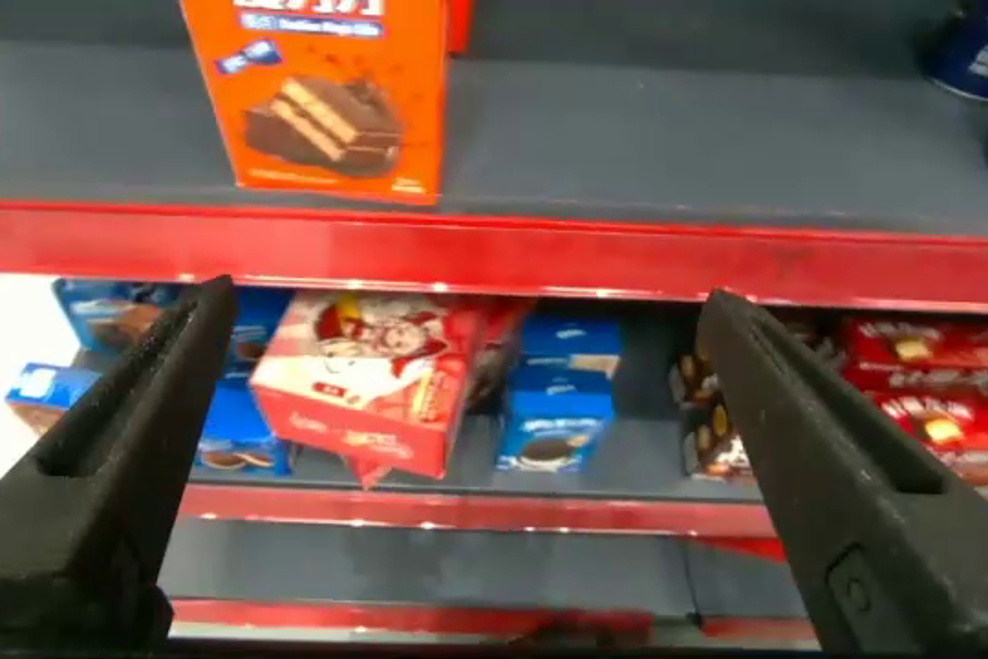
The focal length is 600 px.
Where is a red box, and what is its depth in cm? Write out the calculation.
Location: (361, 374)
Edge pixels: (270, 346), (464, 393)
Apparent size = √((464 − 270)² + (393 − 346)²) = 200 px
Actual size ≈ 15.4 cm
Distance from the camera = focal length × actual size / apparent size = 600 × 15.4 / 200 = 46.2 cm
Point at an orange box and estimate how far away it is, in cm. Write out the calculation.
Location: (321, 66)
Edge pixels: (213, 101), (441, 101)
Apparent size = 441 − 213 = 228 px
Actual size ≈ 9.9 cm
Distance from the camera = focal length × actual size / apparent size = 600 × 9.9 / 228 = 26.1 cm
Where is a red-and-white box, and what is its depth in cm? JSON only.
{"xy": [955, 423], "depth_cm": 57.3}
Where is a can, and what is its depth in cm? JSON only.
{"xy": [966, 54], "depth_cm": 34.4}
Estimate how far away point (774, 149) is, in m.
0.322
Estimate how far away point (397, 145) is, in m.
0.266
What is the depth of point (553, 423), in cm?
55.3
